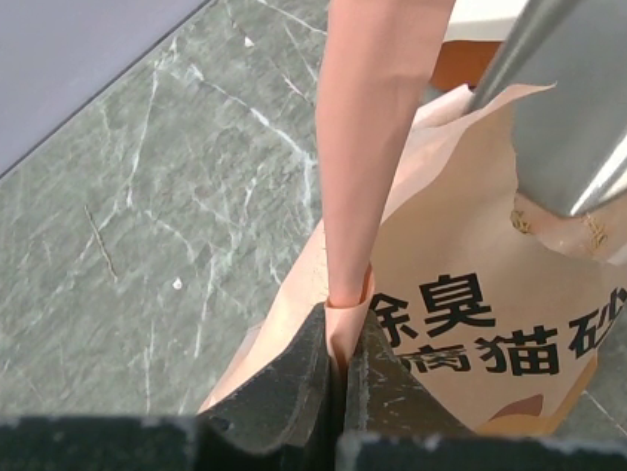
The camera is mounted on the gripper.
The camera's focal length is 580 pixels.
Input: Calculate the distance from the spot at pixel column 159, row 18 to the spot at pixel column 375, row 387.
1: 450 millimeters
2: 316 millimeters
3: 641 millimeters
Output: 3
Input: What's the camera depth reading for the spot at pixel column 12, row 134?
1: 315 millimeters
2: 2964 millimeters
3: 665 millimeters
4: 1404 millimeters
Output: 3
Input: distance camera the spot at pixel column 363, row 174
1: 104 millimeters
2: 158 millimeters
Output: 1
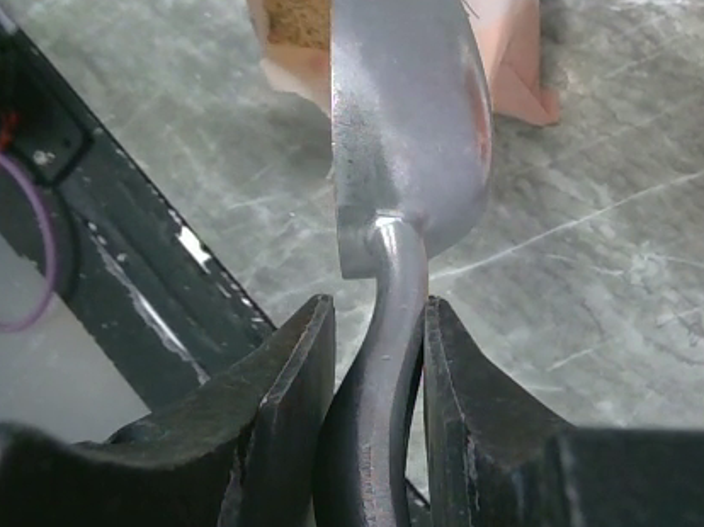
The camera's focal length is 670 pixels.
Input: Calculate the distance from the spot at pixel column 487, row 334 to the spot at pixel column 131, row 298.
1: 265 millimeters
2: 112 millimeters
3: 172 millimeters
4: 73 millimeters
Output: 1
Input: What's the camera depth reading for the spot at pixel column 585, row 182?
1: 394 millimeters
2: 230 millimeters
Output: 1
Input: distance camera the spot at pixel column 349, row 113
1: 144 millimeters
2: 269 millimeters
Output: 1
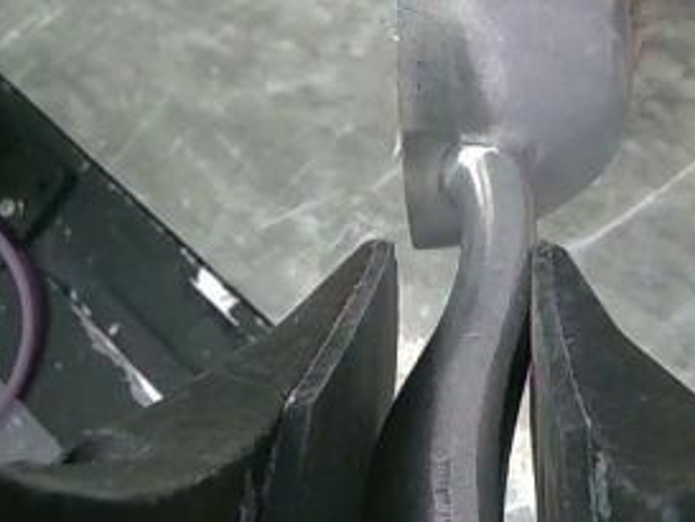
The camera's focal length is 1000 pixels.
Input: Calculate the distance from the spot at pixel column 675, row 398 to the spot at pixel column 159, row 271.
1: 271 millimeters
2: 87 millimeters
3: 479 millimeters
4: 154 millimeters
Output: 3
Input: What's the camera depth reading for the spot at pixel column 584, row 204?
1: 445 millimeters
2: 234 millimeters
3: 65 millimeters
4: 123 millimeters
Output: 1
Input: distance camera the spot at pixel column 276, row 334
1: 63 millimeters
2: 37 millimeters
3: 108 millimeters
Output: 3
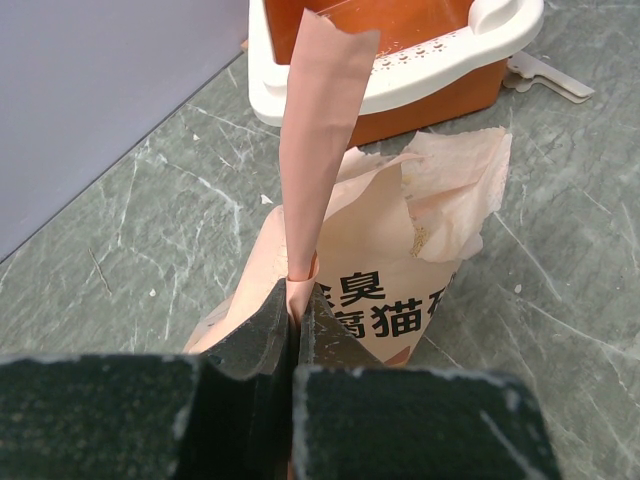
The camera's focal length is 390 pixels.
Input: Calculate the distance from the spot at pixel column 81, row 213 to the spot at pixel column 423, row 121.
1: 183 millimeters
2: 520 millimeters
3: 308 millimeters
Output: 2
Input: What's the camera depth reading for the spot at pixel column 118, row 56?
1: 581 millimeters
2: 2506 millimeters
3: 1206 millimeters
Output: 1
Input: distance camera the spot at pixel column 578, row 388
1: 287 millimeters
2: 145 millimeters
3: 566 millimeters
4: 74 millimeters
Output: 1
